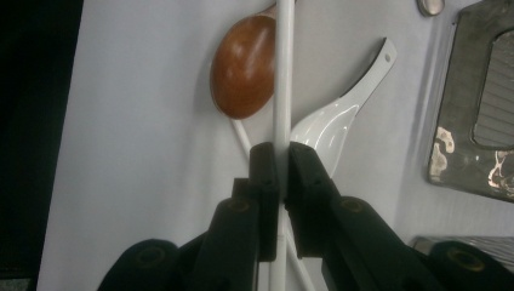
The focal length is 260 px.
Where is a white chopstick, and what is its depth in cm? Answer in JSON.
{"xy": [283, 73], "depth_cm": 9.0}
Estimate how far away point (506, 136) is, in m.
0.172
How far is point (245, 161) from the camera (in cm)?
16.9
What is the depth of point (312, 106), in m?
0.182
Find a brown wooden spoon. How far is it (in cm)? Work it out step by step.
Location: (243, 67)
Edge pixels: (241, 119), (243, 18)
Size in the image = √((243 − 241)² + (119 − 18)²) = 101 px
Physical size ≈ 5.6 cm
Distance = focal length × physical size ÷ size in the image = 260 × 5.6 ÷ 101 = 14.4 cm
